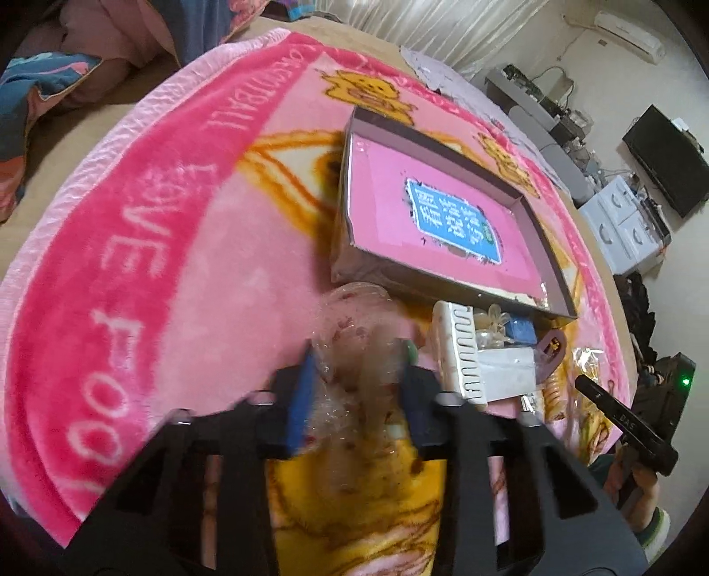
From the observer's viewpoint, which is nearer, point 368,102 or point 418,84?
point 368,102

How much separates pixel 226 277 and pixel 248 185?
0.089 metres

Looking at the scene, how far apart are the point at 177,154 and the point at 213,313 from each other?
0.161m

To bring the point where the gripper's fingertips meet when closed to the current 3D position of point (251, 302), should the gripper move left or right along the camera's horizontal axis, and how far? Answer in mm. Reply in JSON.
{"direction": "left", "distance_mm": 60}

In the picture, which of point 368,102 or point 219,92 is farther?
point 368,102

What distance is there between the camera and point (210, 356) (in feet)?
0.416

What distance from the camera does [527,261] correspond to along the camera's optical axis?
0.324 m

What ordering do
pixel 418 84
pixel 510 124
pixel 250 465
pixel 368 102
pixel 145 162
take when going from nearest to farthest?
1. pixel 250 465
2. pixel 145 162
3. pixel 368 102
4. pixel 418 84
5. pixel 510 124

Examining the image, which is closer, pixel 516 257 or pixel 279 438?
pixel 279 438

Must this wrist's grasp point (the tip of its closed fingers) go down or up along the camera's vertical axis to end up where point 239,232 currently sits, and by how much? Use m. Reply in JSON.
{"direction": "up", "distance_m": 0.069}

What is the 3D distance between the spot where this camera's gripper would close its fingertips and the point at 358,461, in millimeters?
60

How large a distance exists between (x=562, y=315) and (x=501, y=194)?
0.225 meters

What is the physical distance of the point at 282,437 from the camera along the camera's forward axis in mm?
64

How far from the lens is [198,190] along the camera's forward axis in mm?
179

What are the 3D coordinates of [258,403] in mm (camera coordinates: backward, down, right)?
(-74, 37, -29)

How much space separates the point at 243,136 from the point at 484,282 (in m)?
0.284

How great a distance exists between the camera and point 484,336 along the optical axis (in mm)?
191

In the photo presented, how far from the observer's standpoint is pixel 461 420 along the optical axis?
67 millimetres

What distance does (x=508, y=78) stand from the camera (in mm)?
1922

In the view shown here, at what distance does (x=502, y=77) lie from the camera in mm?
1887

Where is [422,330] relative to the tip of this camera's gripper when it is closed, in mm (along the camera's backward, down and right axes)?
(-62, 0, 50)

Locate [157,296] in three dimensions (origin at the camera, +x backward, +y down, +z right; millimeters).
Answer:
(-129, 8, -114)

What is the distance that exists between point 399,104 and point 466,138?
175 millimetres

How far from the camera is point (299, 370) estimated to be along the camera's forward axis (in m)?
0.093

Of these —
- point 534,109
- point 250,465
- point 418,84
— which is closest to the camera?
point 250,465

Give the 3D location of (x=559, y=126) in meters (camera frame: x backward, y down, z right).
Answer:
(-1.577, -1.365, 1.807)

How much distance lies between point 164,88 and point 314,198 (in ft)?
0.809
